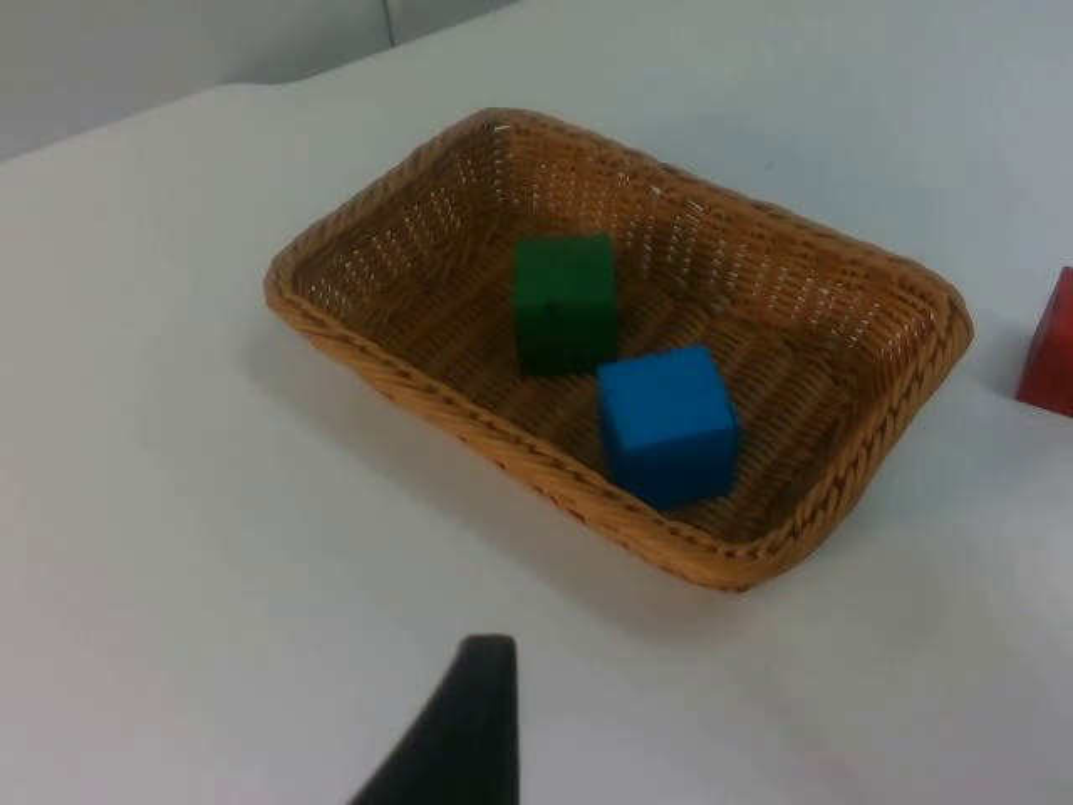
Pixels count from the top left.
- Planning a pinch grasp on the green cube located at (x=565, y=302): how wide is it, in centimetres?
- approximately 4.8 centimetres
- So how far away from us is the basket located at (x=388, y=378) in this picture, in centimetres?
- approximately 45.5 centimetres
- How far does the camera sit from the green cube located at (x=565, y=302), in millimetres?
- approximately 481 millimetres
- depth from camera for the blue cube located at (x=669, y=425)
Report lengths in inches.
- approximately 16.9 inches
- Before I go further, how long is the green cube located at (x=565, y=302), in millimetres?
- approximately 69 millimetres
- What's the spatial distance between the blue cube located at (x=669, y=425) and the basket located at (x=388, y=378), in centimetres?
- approximately 12.6 centimetres
